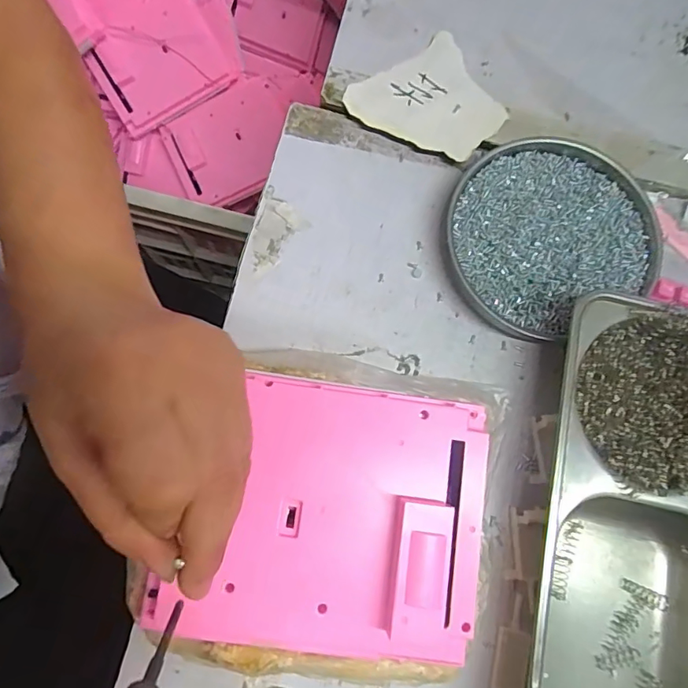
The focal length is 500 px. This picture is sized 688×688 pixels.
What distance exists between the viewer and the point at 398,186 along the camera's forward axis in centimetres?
34.6

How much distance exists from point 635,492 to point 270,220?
0.274 meters

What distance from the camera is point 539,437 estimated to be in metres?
0.313

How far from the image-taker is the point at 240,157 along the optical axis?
25.68 inches

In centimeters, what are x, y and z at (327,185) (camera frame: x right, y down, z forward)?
(-1.2, -11.0, 34.5)

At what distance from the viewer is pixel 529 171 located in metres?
0.339

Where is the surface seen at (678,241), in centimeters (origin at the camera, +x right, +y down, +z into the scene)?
(23.4, -7.2, 34.8)

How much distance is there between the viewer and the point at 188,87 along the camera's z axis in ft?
2.112

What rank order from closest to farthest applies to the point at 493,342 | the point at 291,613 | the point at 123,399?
1. the point at 123,399
2. the point at 291,613
3. the point at 493,342

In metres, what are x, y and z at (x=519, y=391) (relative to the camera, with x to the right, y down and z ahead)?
(0.114, 0.031, 0.323)

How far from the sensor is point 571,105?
356mm

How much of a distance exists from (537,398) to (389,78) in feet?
0.802

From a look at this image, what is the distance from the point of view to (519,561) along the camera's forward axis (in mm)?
296

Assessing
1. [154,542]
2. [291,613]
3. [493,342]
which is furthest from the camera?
[493,342]

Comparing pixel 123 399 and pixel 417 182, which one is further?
pixel 417 182

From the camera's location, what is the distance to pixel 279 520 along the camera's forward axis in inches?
9.53

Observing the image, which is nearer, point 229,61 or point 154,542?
point 154,542

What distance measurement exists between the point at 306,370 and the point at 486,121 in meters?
0.224

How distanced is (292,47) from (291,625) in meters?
0.853

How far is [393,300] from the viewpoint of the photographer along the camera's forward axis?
33.1cm

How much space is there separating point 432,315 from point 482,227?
68 millimetres

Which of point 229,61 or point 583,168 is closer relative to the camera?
point 583,168

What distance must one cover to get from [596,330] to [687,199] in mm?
144
